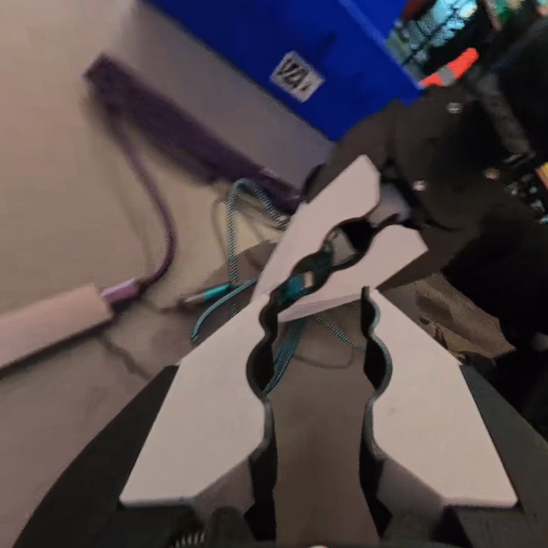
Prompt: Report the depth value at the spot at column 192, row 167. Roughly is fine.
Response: around 27 centimeters

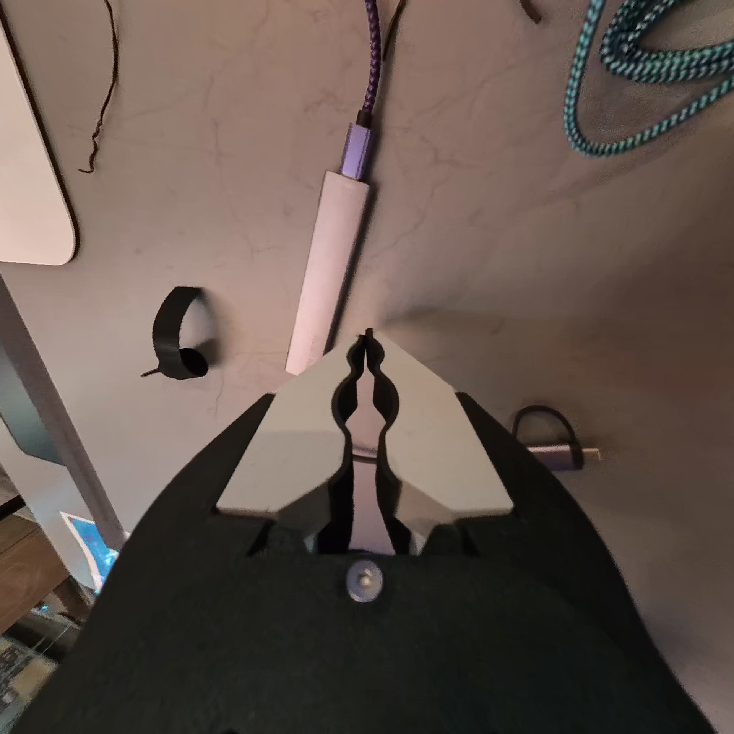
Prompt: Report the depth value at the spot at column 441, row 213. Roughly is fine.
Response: around 13 centimeters

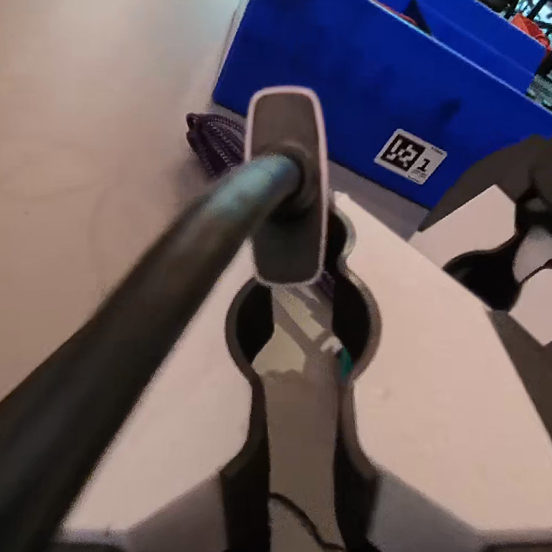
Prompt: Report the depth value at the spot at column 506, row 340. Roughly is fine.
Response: around 9 centimeters

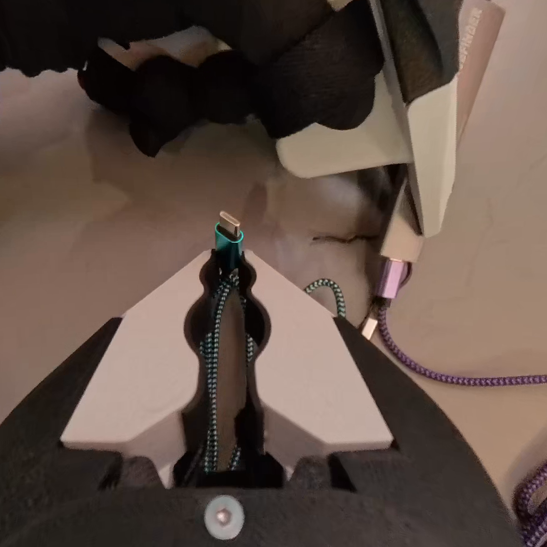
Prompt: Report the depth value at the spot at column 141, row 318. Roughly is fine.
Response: around 9 centimeters

